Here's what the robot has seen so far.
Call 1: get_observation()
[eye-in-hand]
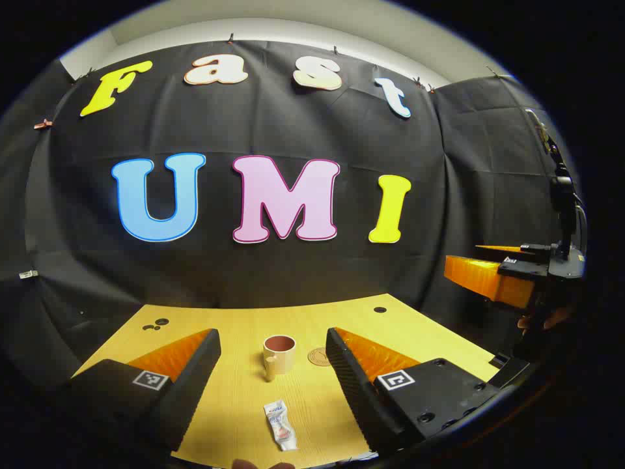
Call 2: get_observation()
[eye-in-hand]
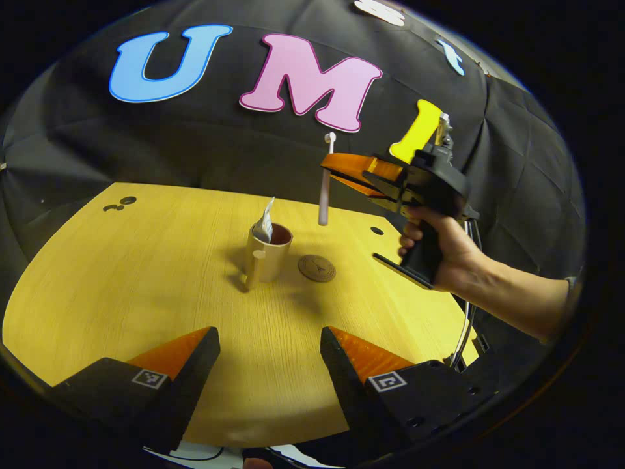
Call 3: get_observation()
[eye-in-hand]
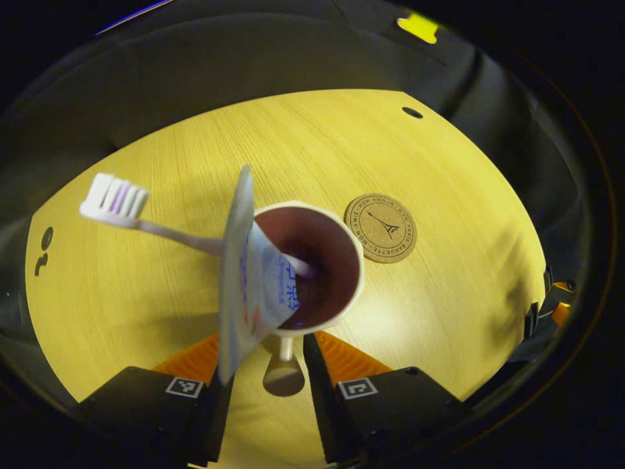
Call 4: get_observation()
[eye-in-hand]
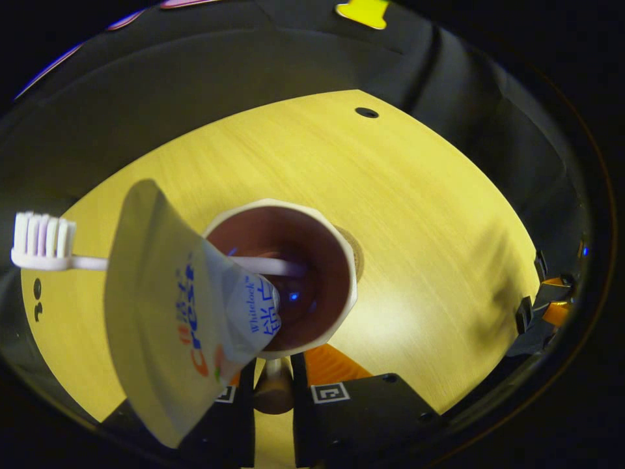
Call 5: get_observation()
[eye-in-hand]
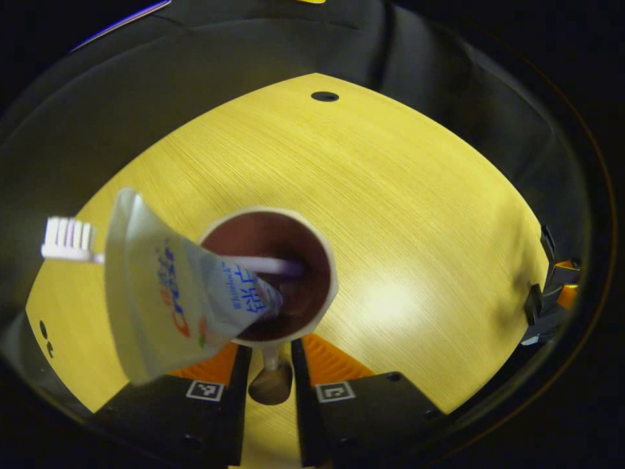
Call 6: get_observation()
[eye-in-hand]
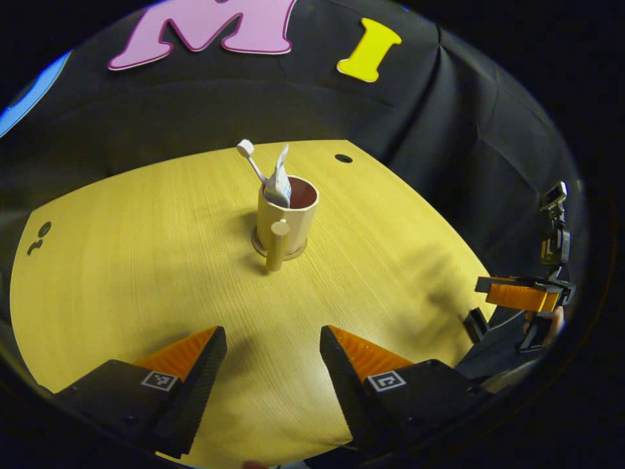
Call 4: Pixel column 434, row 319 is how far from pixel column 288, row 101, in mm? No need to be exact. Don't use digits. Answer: Five hundred eleven millimetres
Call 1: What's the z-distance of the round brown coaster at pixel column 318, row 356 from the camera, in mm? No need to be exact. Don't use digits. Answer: Five hundred seventeen millimetres
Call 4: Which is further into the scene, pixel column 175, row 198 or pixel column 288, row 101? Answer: Pixel column 288, row 101
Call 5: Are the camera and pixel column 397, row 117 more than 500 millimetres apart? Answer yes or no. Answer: No
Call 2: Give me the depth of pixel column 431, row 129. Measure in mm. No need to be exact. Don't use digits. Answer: Five hundred seventy-four millimetres
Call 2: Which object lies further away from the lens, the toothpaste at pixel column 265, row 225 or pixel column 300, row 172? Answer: Pixel column 300, row 172
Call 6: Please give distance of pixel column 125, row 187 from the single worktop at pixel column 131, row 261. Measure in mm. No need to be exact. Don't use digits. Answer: Two hundred thirty-seven millimetres
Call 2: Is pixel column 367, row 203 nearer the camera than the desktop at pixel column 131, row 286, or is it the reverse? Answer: The desktop at pixel column 131, row 286
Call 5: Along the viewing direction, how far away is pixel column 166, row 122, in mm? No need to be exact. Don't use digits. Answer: Two hundred thirty-one millimetres
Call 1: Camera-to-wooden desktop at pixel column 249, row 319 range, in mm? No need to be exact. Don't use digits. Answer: Six hundred ninety-one millimetres
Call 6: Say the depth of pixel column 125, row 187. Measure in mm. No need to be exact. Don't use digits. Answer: Three hundred fifteen millimetres
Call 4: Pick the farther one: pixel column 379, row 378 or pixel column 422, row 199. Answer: Pixel column 422, row 199
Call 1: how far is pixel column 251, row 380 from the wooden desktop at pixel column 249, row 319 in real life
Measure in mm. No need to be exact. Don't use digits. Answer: Three hundred twenty-one millimetres
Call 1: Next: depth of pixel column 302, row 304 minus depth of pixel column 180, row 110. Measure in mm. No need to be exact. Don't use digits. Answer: Three hundred sixty-eight millimetres
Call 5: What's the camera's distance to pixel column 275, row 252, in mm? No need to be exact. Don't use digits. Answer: One hundred thirty-seven millimetres
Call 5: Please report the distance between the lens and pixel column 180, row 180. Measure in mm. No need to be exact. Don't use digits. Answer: Two hundred thirty-eight millimetres
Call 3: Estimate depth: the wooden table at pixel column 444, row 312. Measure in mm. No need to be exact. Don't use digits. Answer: Two hundred millimetres
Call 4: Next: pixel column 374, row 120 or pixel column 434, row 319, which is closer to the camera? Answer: Pixel column 434, row 319
